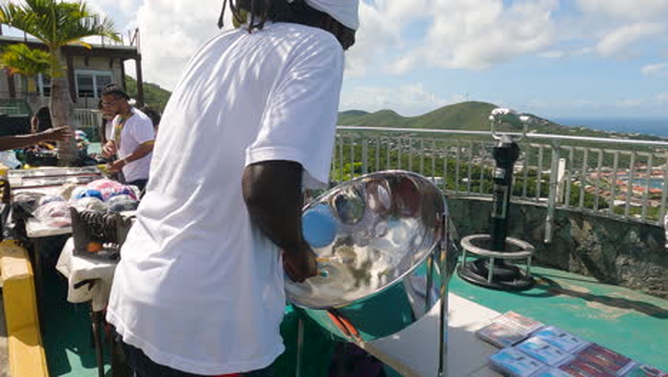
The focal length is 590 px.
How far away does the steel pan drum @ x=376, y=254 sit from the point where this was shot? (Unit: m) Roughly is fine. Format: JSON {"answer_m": 2.11}
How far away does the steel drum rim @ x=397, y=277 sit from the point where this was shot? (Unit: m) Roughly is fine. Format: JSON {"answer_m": 1.64}
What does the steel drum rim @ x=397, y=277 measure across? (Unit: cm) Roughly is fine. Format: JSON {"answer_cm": 47}
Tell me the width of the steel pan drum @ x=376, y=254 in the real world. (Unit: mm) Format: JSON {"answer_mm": 597}
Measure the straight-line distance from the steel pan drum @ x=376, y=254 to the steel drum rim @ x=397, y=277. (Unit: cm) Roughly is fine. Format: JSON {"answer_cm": 47}
